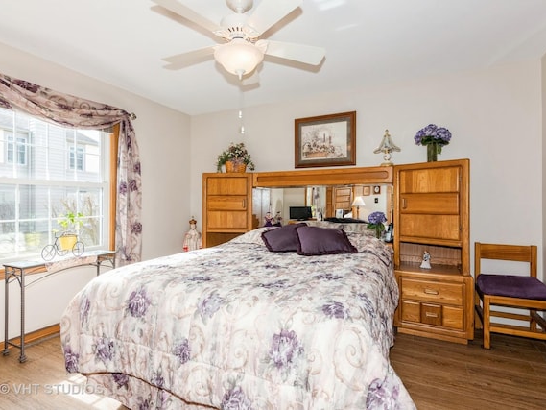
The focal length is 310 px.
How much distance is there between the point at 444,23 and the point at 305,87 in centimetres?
154

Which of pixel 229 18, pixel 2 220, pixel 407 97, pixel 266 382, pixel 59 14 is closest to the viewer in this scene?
pixel 266 382

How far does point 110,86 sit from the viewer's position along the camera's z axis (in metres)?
3.41

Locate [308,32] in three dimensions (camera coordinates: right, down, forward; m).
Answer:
(0.27, -1.30, 2.33)

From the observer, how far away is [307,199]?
3.56 m

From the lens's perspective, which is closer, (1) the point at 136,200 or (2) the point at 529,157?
(2) the point at 529,157

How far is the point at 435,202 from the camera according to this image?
9.17 ft

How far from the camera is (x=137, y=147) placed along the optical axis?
3628 millimetres

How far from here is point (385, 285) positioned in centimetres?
215

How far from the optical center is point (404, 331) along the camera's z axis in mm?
2797

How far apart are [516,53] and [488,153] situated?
869 millimetres

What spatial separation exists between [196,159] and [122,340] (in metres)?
3.23

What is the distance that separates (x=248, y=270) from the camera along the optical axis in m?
2.08

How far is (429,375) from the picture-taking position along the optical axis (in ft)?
7.02

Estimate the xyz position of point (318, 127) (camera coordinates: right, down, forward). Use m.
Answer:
(0.55, -0.94, 3.73)

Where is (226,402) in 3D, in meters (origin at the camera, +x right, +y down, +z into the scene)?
(-0.21, 0.89, 1.40)

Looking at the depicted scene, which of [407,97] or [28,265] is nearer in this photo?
[28,265]

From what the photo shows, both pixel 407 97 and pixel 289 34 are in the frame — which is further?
pixel 407 97

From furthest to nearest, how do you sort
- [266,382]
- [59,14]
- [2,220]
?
[2,220] > [59,14] > [266,382]

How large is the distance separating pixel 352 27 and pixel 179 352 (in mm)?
2405

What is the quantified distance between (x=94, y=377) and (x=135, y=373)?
16.8 inches

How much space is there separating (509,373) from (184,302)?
7.45 ft

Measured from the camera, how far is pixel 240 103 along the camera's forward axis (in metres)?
4.02
